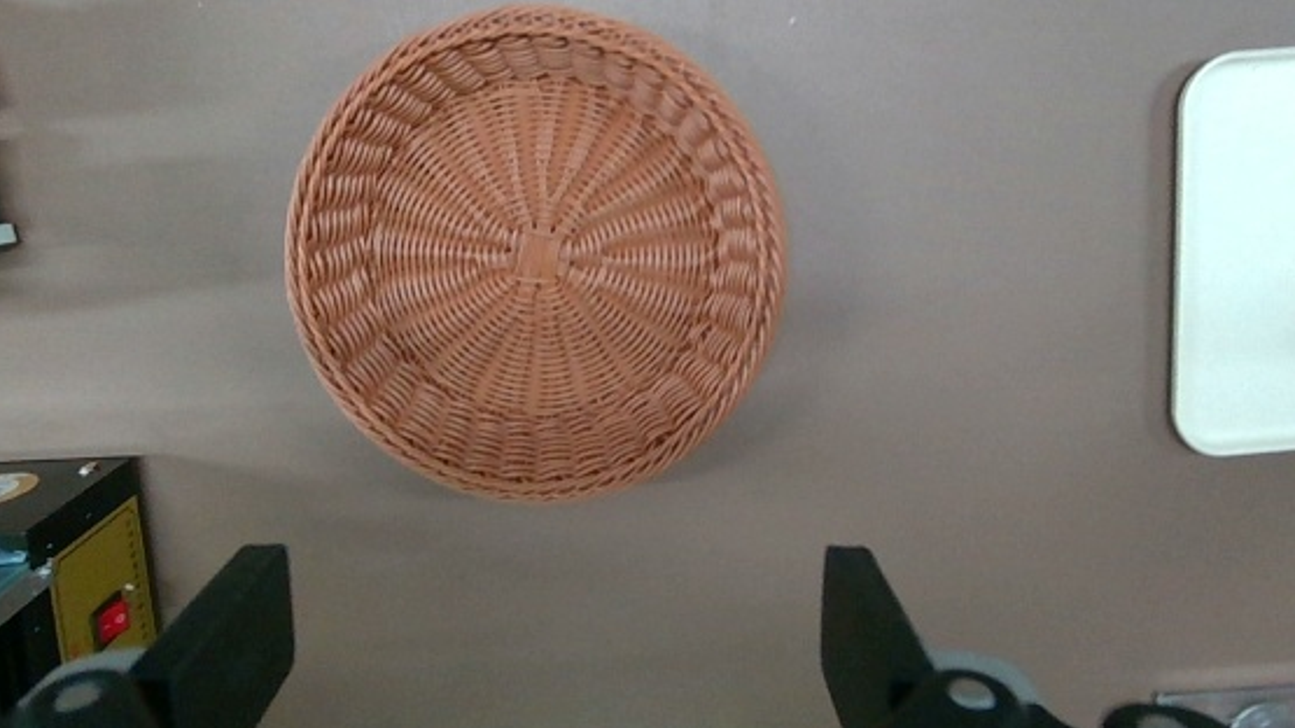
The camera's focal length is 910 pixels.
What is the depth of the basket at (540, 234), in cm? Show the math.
Actual span ≈ 28.8 cm
Opposite edges: (288, 254), (782, 254)
Apparent span = 782 − 288 = 494 px
Distance from the camera = focal length × actual span / apparent span = 910 × 28.8 / 494 = 53.1 cm
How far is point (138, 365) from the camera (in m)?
0.588
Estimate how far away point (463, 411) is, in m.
0.577
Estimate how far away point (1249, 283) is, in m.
0.590
